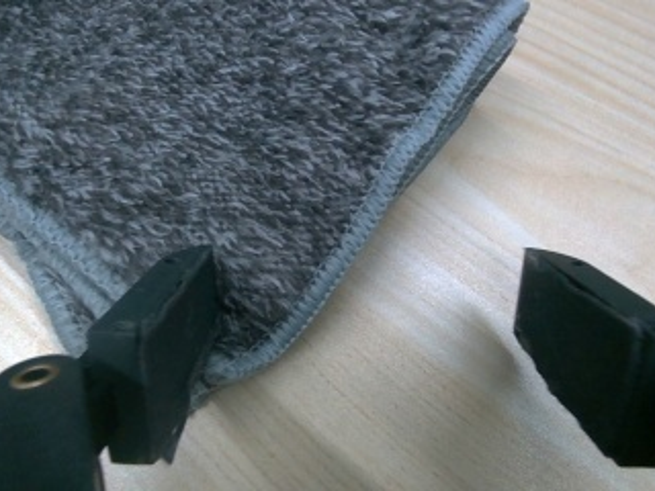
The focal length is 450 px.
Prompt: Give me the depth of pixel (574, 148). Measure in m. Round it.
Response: Its depth is about 0.13m.

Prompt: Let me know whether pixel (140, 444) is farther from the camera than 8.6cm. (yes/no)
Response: no

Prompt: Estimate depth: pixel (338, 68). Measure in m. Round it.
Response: Maybe 0.11m.

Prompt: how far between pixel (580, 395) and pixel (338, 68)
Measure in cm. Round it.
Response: 9cm or so.

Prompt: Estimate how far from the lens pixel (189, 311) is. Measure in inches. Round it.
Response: Around 3in.

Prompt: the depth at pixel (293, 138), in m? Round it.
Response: Approximately 0.10m.

